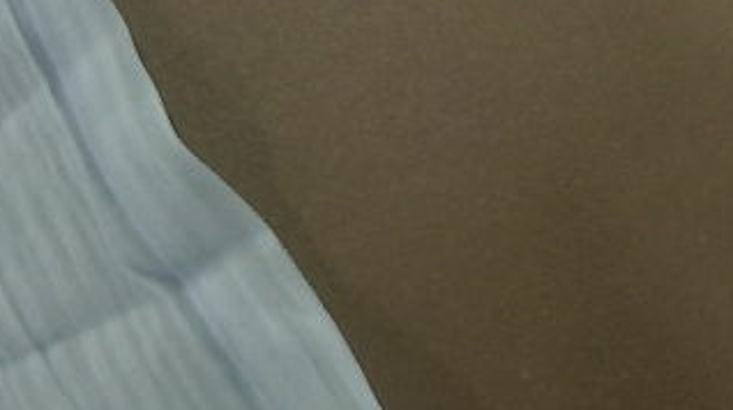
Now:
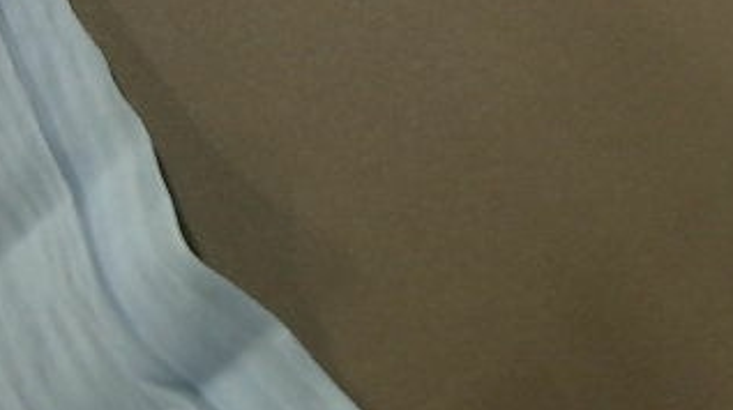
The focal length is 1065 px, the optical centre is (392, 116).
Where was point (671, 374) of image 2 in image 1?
[640, 256]
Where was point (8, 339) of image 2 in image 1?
out of view
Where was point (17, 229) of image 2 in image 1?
out of view
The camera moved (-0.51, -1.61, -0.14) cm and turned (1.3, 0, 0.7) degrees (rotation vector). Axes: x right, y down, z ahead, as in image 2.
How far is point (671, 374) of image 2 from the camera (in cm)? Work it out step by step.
Match in image 1: (640, 256)
Lens distortion: small
Without the rotation = (640, 256) rotated by (-1.3, 0, -0.7) degrees = (643, 278)
Disparity in y = 278 - 374 = -96 px
Pixels from centre = 278 - 116 = 162 px
Depth = (focal length * move down - pixels from centre * move ahead) / disparity = (1065 * (-1.61) - 162 * (-0.14)) / (-96) = (-1714.65 - (-22.68)) / (-96) = -1691.97 / (-96) = 17.6 cm
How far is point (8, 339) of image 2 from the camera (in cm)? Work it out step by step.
Match in image 1: out of view, so can't triangulate
Estimated depth: about 19.1 cm
